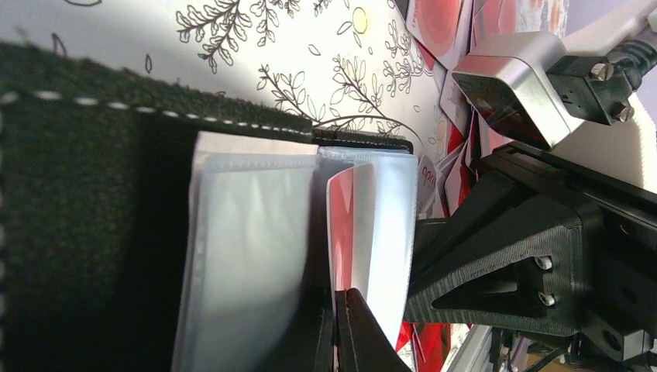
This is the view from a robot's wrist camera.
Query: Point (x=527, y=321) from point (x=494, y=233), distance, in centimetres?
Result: 4.6 cm
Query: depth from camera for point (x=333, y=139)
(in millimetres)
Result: 115 mm
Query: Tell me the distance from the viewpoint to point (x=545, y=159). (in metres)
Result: 0.163 m
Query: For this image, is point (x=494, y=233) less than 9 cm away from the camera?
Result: no
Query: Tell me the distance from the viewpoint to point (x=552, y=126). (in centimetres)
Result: 12.5 cm
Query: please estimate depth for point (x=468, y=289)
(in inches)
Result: 6.4 in
